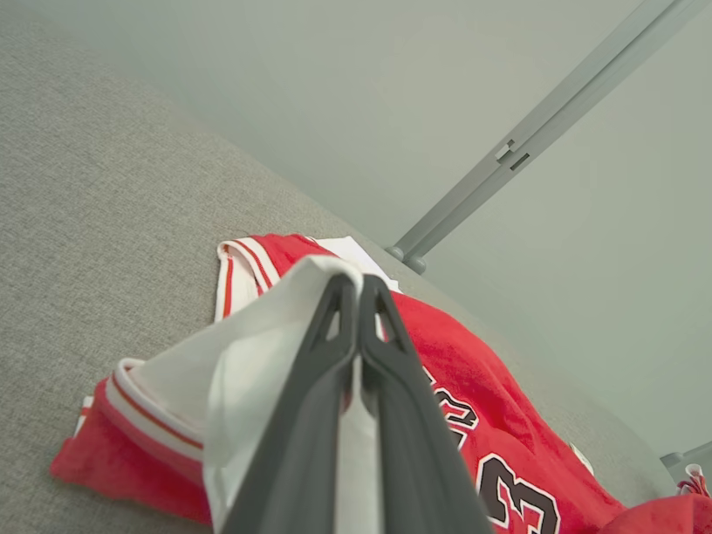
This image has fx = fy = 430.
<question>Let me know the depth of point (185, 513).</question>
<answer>Approximately 15.5 cm</answer>
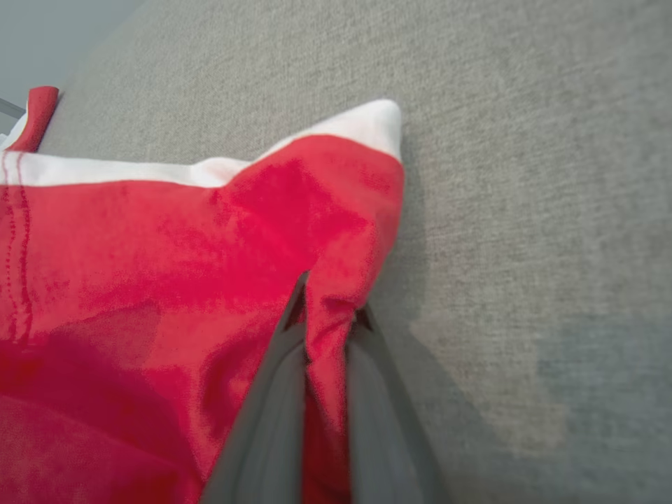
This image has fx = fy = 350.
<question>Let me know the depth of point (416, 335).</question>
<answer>Approximately 9.3 cm</answer>
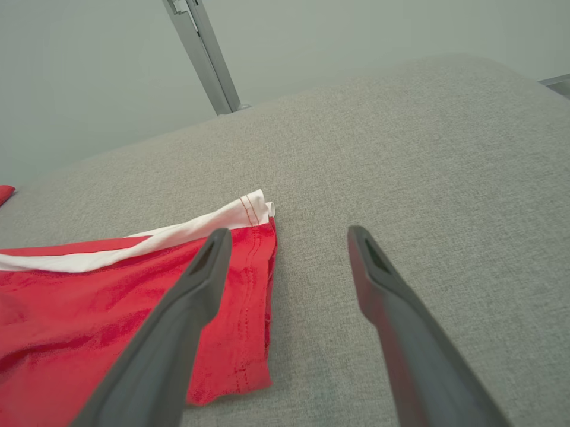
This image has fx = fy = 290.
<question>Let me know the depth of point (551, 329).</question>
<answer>Approximately 15.2 cm</answer>
